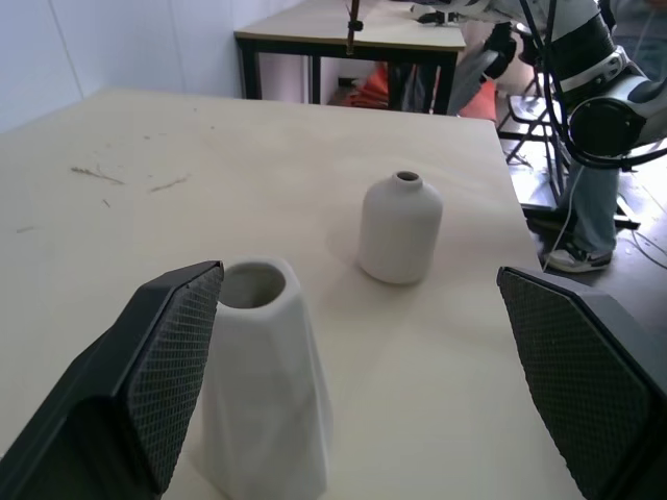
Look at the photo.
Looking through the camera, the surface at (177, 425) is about 7.3cm away.
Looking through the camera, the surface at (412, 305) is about 34.7cm away.
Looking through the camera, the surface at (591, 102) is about 38.1cm away.
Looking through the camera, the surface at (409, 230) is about 32.9cm away.
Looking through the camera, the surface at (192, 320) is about 8.2cm away.
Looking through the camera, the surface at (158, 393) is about 6.7cm away.
